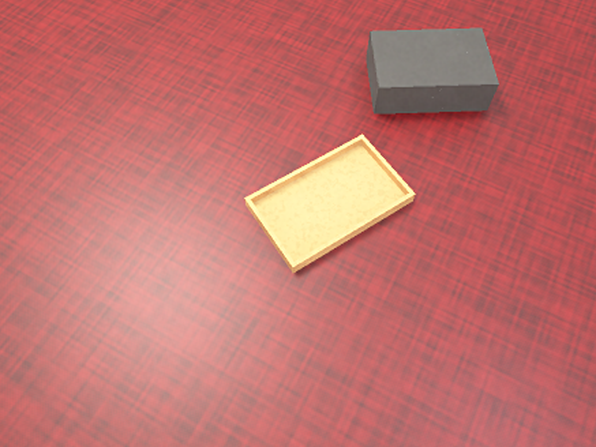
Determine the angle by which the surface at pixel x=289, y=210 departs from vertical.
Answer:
90 deg.
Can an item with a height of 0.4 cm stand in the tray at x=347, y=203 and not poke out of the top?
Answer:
Yes.
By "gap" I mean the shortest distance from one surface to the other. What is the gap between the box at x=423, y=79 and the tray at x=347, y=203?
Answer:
3.4 cm.
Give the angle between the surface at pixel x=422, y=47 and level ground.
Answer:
0 deg.
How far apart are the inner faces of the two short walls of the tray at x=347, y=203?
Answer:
11.0 cm.
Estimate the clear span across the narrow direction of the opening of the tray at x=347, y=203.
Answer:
6.5 cm.
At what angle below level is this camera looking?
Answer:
62 deg.
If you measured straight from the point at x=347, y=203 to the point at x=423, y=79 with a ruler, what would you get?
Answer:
12.8 cm.
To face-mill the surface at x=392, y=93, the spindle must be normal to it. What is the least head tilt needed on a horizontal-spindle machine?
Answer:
2 deg.
